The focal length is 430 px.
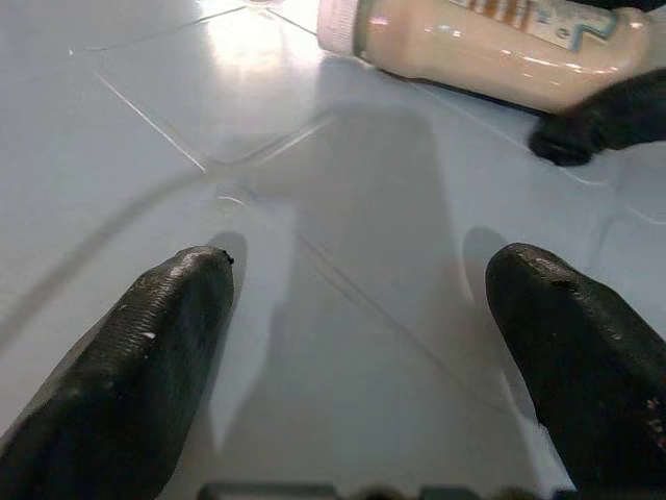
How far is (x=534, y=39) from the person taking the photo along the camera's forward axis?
0.162 meters

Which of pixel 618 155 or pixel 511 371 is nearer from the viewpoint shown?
pixel 511 371

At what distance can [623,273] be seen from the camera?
135 millimetres

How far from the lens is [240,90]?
0.175m

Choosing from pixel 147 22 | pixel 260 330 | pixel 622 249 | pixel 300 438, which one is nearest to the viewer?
pixel 300 438

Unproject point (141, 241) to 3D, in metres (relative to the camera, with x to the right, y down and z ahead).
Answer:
(-0.055, -0.003, 0.118)

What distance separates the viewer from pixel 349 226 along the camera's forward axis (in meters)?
0.132

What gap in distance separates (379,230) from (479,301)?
3.7cm

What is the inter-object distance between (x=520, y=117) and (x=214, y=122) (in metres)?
0.131

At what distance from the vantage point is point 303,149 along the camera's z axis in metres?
0.155

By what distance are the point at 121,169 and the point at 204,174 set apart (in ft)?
0.086

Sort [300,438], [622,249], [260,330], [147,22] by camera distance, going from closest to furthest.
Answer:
1. [300,438]
2. [260,330]
3. [622,249]
4. [147,22]

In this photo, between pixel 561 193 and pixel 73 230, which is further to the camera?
pixel 561 193

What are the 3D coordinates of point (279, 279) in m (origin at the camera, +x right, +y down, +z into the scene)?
(-0.016, 0.008, 0.117)

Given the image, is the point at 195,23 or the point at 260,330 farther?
the point at 195,23

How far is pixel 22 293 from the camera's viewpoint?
4.01 inches

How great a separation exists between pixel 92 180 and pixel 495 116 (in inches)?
6.31

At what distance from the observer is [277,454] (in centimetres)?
8.4

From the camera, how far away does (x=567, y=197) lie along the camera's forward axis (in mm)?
158

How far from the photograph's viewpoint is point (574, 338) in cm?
7.1

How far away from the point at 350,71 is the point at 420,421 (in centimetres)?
15.7

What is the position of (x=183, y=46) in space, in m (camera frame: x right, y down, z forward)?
(-0.072, -0.095, 0.195)

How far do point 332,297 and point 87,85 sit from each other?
0.136m
